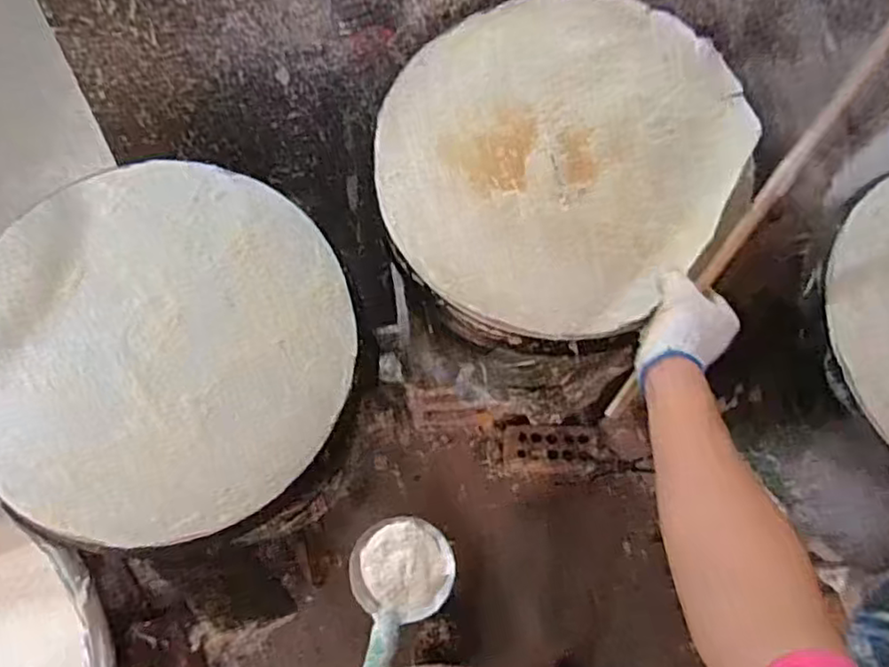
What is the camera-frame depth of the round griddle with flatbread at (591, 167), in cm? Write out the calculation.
Edge pixels: (374, 135), (761, 135)
Physical size across the view ~ 39.5 cm
Size in pixels = 761 - 374 = 387 px
Focal length ~ 640 px
Depth = focal length * physical size / size in pixels = 640 * 39.5 / 387 = 65.3 cm
